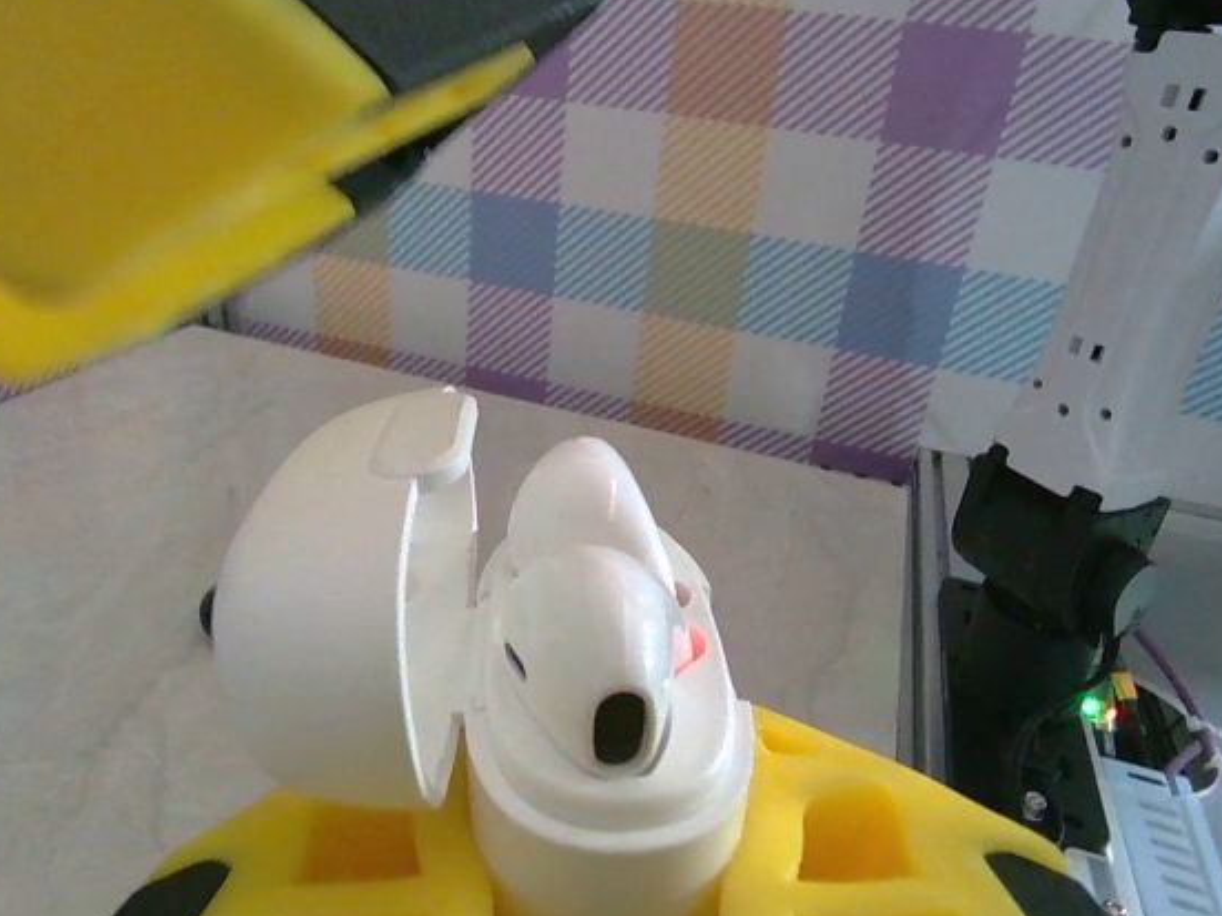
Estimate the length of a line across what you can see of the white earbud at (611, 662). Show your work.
Physical size ≈ 1.3 cm
Opposite edges: (501, 647), (673, 671)
Size in pixels = √((673 - 501)² + (671 - 647)²) = 174 px
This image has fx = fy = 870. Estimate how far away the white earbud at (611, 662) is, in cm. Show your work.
Distance from the camera = focal length × physical size / size in pixels = 870 × 1.3 / 174 = 6.5 cm
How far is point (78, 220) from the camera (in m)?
0.075
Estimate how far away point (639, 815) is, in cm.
5.8
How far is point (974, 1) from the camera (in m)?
0.628
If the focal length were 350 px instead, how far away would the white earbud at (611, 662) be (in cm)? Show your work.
Distance from the camera = focal length × physical size / size in pixels = 350 × 1.3 / 174 = 2.6 cm
